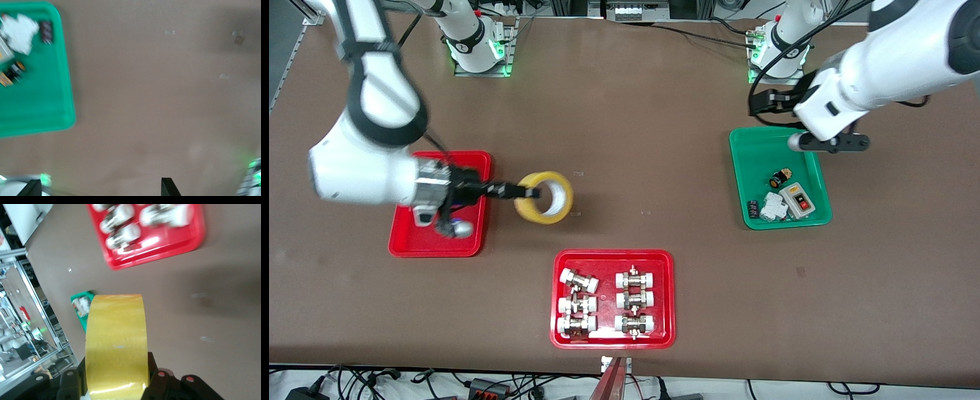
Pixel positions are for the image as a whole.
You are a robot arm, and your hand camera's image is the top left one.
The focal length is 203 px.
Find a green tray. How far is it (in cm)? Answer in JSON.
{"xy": [25, 109], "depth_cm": 56.5}
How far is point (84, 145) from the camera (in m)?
0.66
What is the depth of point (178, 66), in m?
0.60
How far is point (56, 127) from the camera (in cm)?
58.6
